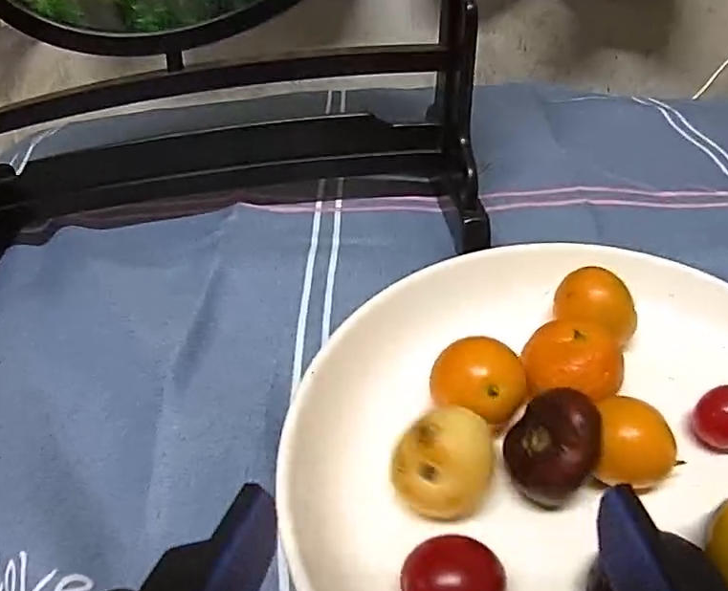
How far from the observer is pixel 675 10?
85.3 centimetres

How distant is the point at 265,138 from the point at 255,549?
296mm

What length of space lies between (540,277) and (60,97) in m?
0.305

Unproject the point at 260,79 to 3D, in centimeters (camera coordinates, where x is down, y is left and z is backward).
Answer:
(-12.8, 6.3, -33.1)

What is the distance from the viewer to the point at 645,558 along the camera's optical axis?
8.4 cm

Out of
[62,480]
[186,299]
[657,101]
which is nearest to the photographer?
[62,480]

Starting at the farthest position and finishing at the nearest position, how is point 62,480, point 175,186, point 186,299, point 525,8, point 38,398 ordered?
point 525,8 > point 175,186 > point 186,299 > point 38,398 > point 62,480

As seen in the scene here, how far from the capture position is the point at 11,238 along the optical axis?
0.384 m

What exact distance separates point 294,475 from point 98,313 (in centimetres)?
18.1

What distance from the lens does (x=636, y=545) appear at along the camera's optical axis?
8.9 cm

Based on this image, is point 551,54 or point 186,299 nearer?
point 186,299

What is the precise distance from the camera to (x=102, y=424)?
9.68 inches

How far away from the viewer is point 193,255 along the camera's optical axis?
345 millimetres

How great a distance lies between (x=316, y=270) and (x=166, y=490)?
156 mm

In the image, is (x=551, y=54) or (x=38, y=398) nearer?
(x=38, y=398)

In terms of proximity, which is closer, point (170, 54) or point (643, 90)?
point (170, 54)

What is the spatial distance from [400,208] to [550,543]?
0.803 feet

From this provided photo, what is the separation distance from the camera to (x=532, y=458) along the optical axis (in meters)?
0.189

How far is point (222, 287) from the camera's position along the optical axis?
1.045 ft

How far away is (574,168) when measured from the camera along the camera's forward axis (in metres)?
0.395

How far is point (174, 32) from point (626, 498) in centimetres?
32.7

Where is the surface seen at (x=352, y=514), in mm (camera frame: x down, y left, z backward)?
(76, 5, -196)

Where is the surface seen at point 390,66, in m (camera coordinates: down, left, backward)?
(-0.137, -0.013, -0.333)
